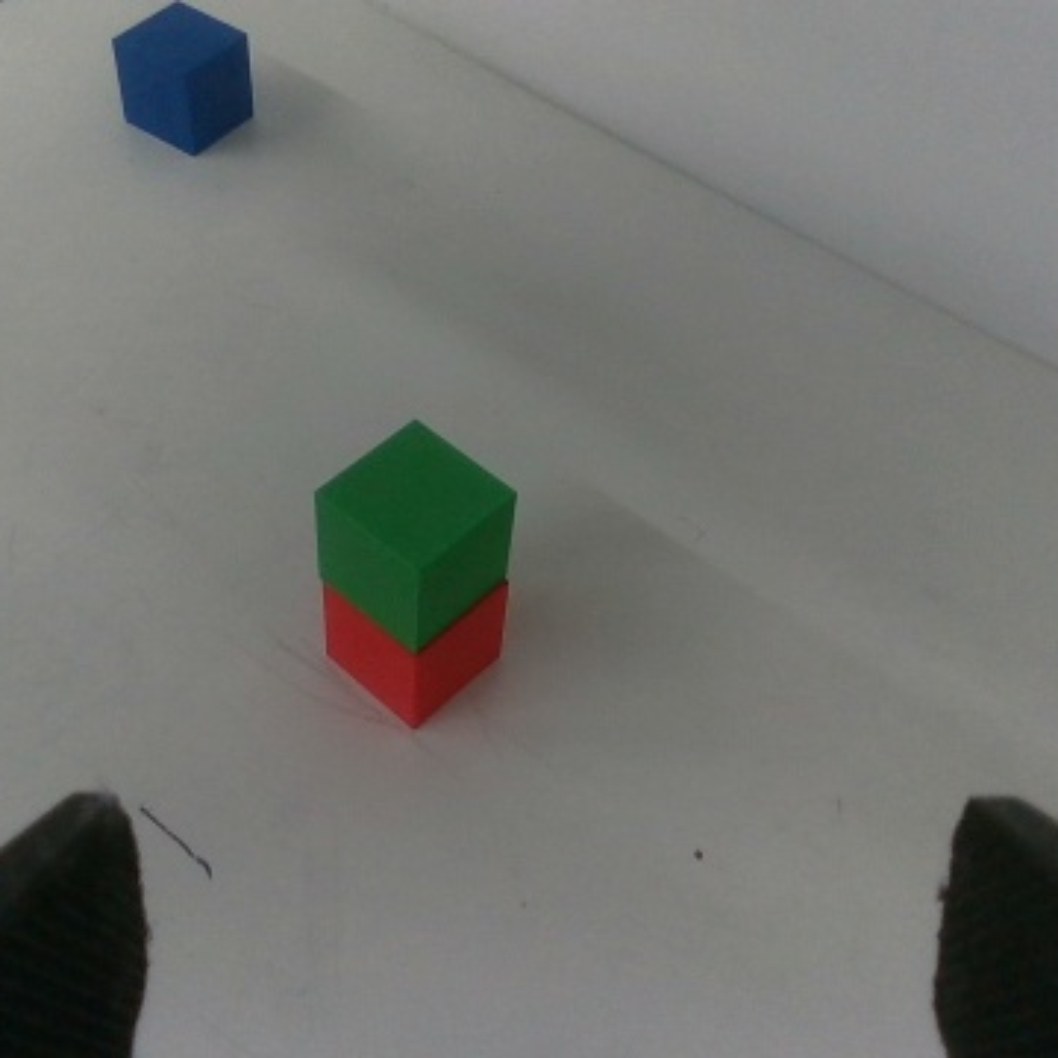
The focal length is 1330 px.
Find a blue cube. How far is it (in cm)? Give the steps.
Location: (180, 74)
Edges: (118, 87), (249, 68)
Size in pixels = sqrt((249 - 118)^2 + (87 - 68)^2) = 132 px
Real size: about 7.0 cm
Distance = focal length * real size / size in pixels = 1330 * 7.0 / 132 = 70.5 cm
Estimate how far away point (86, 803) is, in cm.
11.1
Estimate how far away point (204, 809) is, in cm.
49.0
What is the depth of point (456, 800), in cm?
49.9
